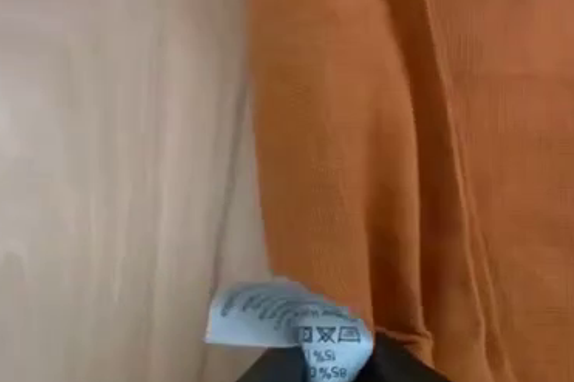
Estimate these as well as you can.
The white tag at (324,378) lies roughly 2.1 centimetres from the fingertips.
